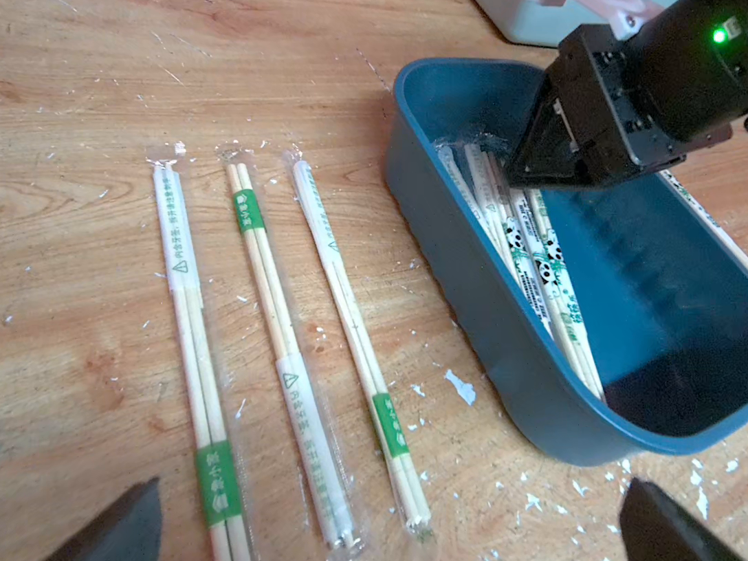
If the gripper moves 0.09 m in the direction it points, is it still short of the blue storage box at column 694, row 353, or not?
yes
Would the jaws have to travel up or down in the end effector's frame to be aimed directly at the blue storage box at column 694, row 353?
down
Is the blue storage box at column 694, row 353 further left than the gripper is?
no
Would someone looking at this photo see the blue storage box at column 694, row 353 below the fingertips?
no
